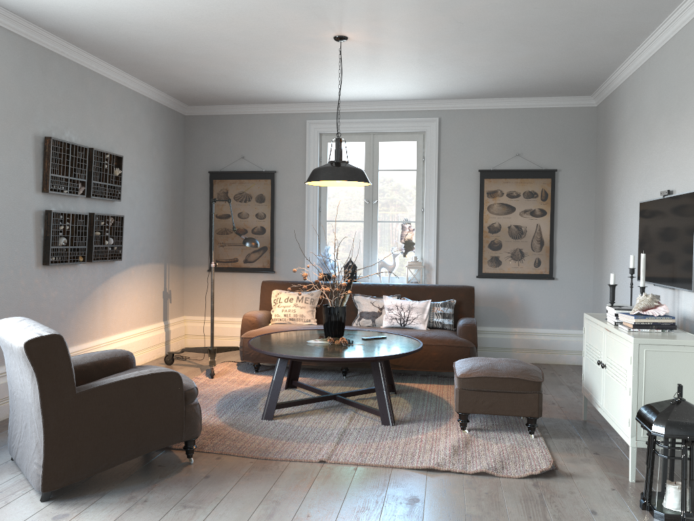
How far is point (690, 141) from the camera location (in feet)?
12.3

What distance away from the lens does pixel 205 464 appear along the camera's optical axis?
10.9ft

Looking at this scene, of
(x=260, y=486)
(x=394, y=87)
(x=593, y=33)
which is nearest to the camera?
(x=260, y=486)

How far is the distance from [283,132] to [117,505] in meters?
4.65

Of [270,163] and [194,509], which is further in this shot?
[270,163]

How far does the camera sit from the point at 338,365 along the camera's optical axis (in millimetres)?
5272

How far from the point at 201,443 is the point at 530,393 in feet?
6.73

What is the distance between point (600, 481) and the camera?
10.3 feet

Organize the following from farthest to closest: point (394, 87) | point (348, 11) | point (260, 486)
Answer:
point (394, 87)
point (348, 11)
point (260, 486)

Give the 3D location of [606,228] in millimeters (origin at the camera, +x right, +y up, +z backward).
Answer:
(2455, 261, -5677)

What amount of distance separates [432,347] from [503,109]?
2738mm

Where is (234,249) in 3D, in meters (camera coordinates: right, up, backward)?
(-1.26, 0.07, -6.77)

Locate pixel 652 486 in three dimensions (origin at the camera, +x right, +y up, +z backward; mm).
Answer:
(1424, -1070, -2804)

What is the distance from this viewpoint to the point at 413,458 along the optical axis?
3.40 metres

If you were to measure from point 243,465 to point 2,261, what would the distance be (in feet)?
7.35

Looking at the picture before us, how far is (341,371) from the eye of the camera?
5.68m

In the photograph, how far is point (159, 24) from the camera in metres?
4.22

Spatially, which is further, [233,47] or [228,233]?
[228,233]

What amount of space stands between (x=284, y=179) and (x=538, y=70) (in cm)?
289

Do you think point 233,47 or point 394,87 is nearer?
point 233,47

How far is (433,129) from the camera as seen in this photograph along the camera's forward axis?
639 cm

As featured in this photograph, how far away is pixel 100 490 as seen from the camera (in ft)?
9.67

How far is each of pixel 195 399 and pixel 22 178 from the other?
7.22 feet
